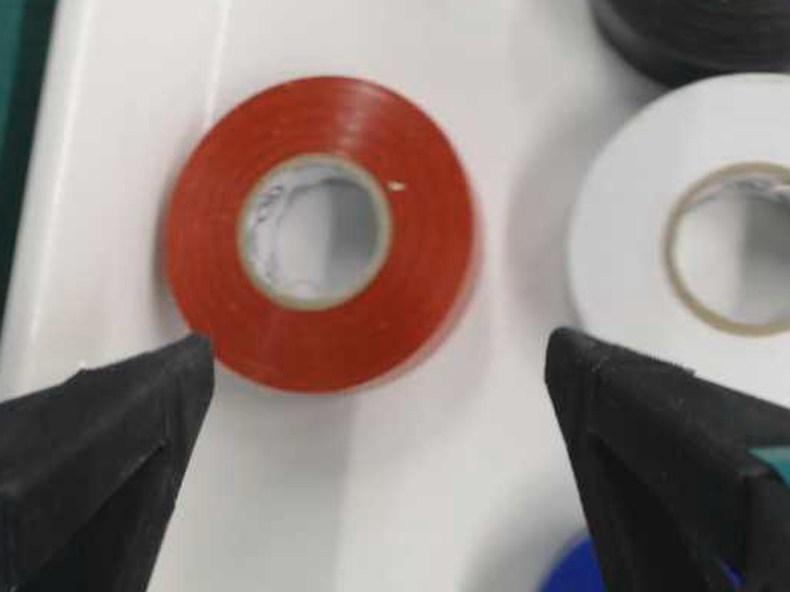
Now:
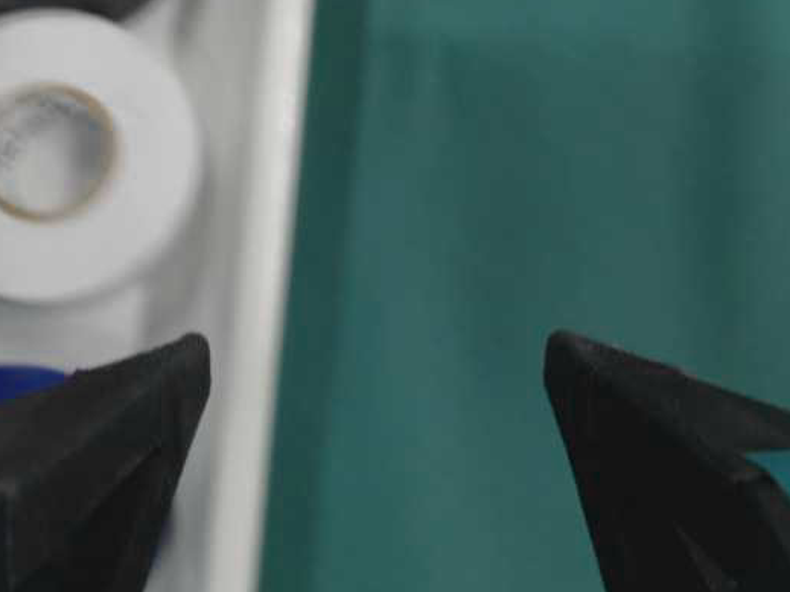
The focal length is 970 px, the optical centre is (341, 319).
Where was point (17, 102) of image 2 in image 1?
[713, 188]
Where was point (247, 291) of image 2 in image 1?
out of view
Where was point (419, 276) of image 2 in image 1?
out of view
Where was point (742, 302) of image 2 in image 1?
out of view
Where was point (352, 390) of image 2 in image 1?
out of view
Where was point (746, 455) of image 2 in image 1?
on the gripper
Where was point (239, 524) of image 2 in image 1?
out of view
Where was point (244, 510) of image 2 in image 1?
out of view
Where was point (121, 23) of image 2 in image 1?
out of view
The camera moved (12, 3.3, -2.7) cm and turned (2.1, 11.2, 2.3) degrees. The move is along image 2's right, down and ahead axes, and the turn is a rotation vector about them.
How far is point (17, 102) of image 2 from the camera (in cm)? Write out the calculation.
In image 1: (713, 188)
Lens distortion: small
Without the rotation = (713, 188) rotated by (-2.1, -11.2, -2.3) degrees = (503, 220)
Shift in x = 503 − 17 = 486 px
Pixels from centre = 503 − 341 = 162 px
Depth = (focal length × move right − pixels from centre × move ahead) ÷ shift = (970 × 12 − 162 × (-2.7)) ÷ 486 = (11640 − (-437.4)) ÷ 486 = 12077.4 ÷ 486 = 24.9 cm
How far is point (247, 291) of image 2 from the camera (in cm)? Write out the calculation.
In image 1: out of view, so can't triangulate
Depth ≈ 21.9 cm
